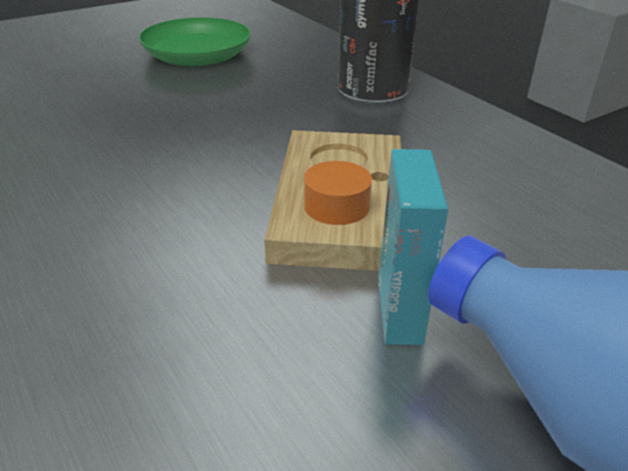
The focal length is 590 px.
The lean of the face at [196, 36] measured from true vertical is 88°.
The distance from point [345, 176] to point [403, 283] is 8 cm.
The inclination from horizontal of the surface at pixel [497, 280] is 26°.
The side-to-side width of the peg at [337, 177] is 3 cm.
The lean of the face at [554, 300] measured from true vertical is 52°.
